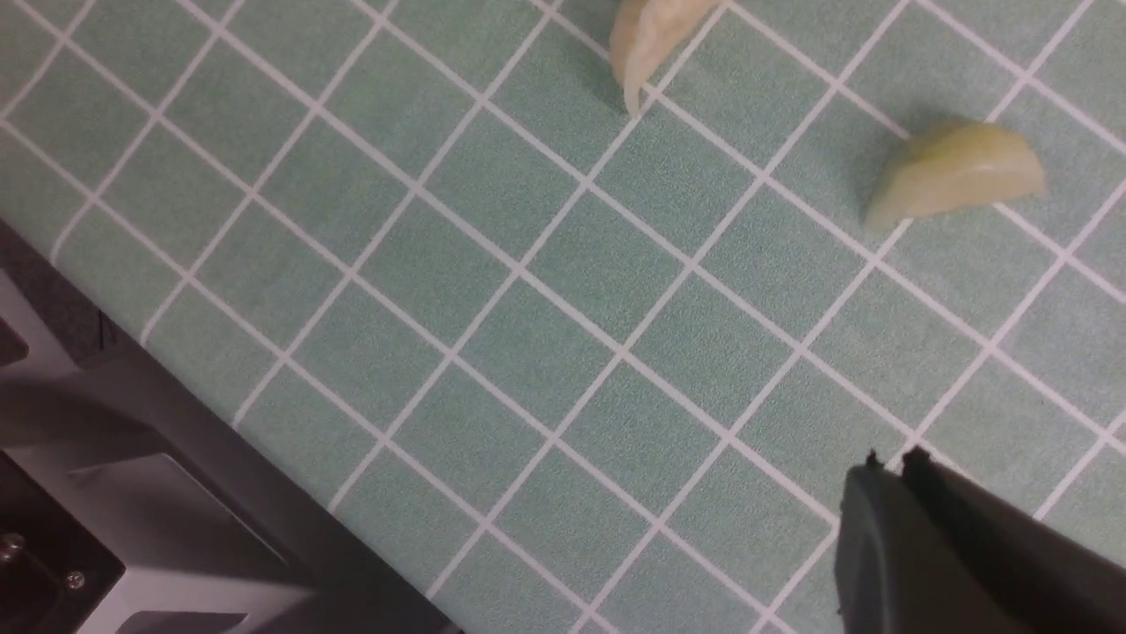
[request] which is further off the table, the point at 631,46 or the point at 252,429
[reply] point at 631,46
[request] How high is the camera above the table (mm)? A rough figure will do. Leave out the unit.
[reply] 283
